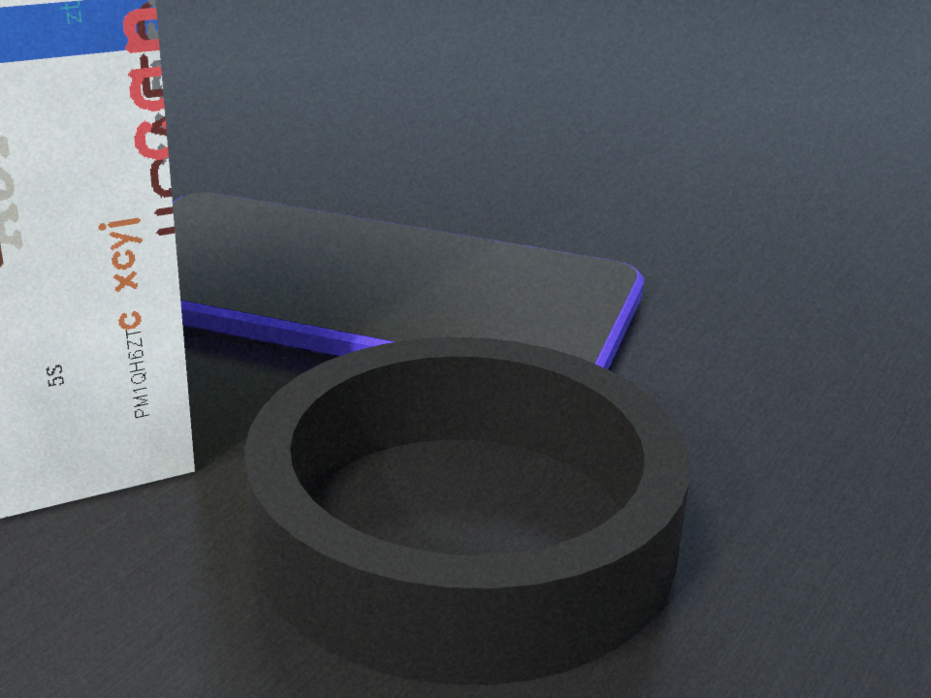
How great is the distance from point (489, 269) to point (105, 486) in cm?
14.1

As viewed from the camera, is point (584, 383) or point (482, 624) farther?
point (584, 383)

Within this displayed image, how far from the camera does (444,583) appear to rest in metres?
0.237

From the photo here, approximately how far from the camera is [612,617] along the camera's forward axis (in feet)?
0.827

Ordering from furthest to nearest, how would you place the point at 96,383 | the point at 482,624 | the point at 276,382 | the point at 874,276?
the point at 874,276 → the point at 276,382 → the point at 96,383 → the point at 482,624

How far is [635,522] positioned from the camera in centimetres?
25.5

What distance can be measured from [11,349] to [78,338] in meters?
0.014

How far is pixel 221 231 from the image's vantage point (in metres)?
0.406

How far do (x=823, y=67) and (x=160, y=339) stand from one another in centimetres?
42.5

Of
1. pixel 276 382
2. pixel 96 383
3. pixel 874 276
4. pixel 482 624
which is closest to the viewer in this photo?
pixel 482 624

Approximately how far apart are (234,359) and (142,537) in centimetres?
8.0

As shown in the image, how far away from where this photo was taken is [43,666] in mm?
248

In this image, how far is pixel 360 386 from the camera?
0.303m

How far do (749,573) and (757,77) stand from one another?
1.203 ft

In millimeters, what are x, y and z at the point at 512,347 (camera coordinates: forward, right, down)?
(315, 12, 0)

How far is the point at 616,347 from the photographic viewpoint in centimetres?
35.9

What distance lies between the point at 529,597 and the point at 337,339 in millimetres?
131

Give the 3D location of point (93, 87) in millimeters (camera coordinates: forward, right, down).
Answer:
(252, -73, -51)

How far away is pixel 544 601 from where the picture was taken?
0.789ft

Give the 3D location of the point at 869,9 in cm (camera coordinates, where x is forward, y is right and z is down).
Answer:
(71.0, 22.3, -18.8)

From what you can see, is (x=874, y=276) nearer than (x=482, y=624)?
No

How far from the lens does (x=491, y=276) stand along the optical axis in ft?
1.261

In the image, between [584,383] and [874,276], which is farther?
[874,276]
